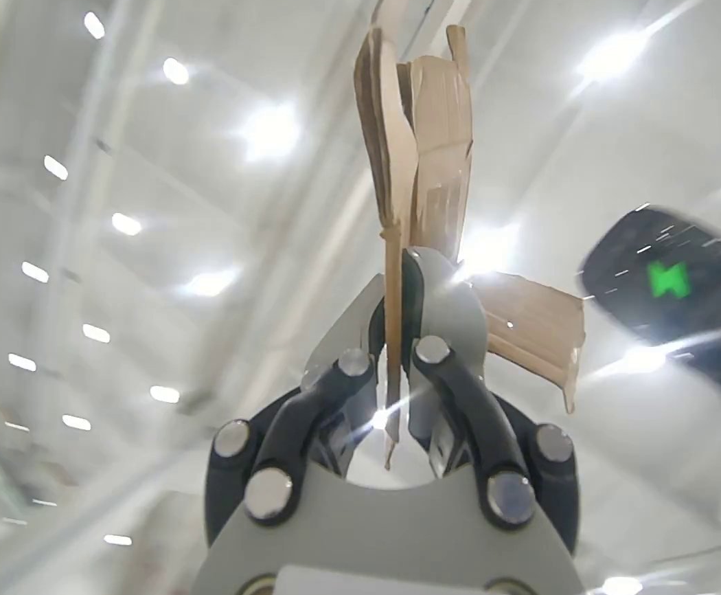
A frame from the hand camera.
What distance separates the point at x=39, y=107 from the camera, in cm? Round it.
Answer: Approximately 319cm
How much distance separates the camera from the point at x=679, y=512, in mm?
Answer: Approximately 3264mm
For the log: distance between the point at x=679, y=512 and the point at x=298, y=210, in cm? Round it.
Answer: Approximately 550cm
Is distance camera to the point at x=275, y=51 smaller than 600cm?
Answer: Yep
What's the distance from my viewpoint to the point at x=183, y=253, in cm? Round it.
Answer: Approximately 439cm
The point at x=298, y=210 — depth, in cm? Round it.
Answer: Approximately 424cm
